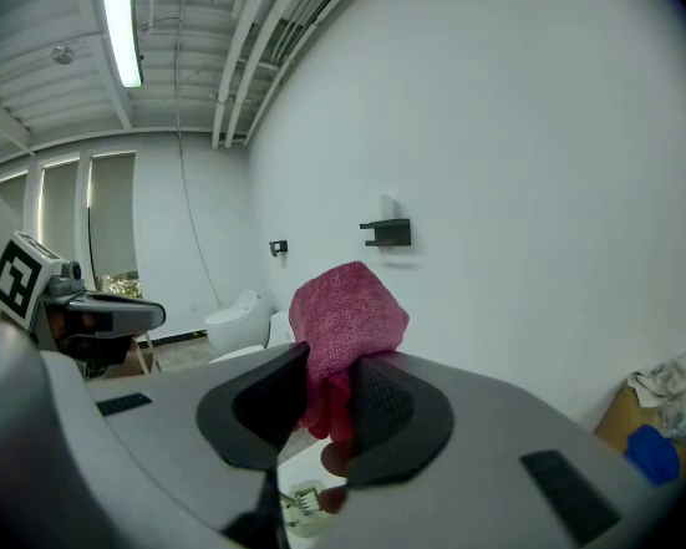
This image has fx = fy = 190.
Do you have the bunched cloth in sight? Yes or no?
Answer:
Yes
